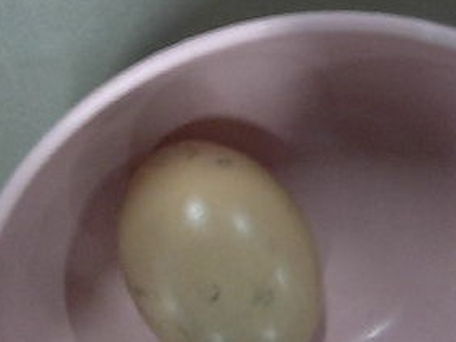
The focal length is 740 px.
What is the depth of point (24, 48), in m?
0.175
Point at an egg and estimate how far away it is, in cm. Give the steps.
Position in the image: (219, 254)
Endpoints: (133, 300), (303, 220)
Size in the image = sqrt((303 - 133)**2 + (300 - 220)**2) = 188 px
True size ~ 4.1 cm
Depth = focal length * true size / size in the image = 740 * 4.1 / 188 = 16.1 cm
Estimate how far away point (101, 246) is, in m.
0.180
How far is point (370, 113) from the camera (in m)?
0.173
